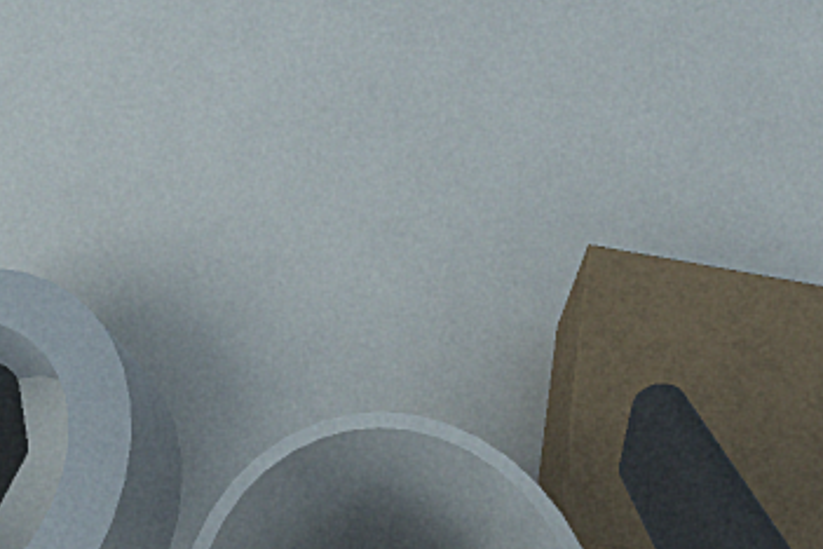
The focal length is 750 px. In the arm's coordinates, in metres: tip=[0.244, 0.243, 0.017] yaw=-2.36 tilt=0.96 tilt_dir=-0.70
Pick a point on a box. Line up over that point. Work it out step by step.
Box: at (763, 397)
Going straight down, the gripper lands at: (326, 434)
Error right in the image ≈ 0.092 m
Error up in the image ≈ 0.016 m
Image right, in the arm's axes = (cos(yaw), sin(yaw)) = (cos(-2.36), sin(-2.36)) = (-0.710, -0.704)
Image up, in the arm's axes = (-sin(yaw), cos(yaw)) = (0.704, -0.710)
Move = error right × image right + error up × image up = 0.092 × (-0.710, -0.704) + 0.016 × (0.704, -0.710) = (-0.054, -0.076) m
Target = tip + move = (0.244, 0.243) + (-0.054, -0.076) = (0.190, 0.167) m
Distance to move = √((-0.054)² + (-0.076)²) = 0.093 m
Lined up before the move (within 0.02 m)? 0.093 ≥ 0.02, so no
